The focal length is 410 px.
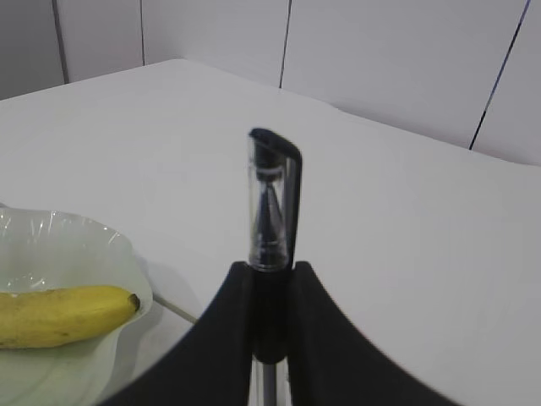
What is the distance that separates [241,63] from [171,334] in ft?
2.38

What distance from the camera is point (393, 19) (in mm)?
718

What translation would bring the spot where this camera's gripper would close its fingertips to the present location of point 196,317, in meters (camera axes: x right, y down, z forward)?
(-0.063, 0.087, 0.236)

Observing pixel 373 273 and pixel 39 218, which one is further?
pixel 373 273

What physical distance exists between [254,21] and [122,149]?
0.44m

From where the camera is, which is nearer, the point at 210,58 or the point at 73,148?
the point at 73,148

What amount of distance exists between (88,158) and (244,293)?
1.756 feet

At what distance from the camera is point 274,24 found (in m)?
0.85

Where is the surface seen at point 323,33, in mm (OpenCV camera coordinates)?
(99, -294, 801)

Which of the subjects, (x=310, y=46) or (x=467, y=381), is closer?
(x=467, y=381)

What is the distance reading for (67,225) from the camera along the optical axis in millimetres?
367

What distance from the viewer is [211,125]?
0.71 metres

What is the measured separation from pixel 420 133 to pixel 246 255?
0.49 m

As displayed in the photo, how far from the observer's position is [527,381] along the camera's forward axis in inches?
13.16

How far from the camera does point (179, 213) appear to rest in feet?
1.58

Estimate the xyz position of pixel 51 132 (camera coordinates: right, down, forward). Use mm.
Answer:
(-329, -81, 623)

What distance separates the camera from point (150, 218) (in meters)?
0.47

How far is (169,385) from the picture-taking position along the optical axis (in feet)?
0.21

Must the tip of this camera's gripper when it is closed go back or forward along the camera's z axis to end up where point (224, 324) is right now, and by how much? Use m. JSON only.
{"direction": "back", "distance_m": 0.038}

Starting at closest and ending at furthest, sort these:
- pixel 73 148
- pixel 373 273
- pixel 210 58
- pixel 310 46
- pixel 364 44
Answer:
pixel 373 273, pixel 73 148, pixel 364 44, pixel 310 46, pixel 210 58

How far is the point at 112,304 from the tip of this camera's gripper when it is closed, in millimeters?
207

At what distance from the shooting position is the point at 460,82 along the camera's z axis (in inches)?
27.46

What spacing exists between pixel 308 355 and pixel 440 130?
0.75 metres

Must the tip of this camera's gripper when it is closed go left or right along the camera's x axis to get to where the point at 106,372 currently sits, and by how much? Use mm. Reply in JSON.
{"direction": "left", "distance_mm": 99}

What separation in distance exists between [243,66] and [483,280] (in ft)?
2.27

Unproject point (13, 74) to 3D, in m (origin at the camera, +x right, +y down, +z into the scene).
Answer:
(-0.742, -0.323, 1.200)

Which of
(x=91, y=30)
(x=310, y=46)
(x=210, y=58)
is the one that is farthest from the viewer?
(x=91, y=30)
